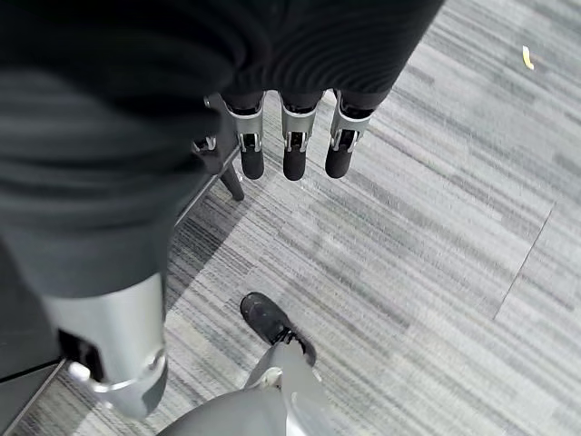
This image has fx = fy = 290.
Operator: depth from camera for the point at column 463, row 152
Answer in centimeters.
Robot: Around 65 centimeters
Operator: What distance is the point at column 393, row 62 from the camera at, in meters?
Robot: Around 0.09 meters
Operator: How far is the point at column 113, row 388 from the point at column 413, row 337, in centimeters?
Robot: Around 60 centimeters
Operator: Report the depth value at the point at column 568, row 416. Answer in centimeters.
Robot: Around 53 centimeters
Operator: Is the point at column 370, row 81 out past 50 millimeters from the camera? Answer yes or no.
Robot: Yes
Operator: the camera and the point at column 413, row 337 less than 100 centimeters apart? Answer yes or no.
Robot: Yes
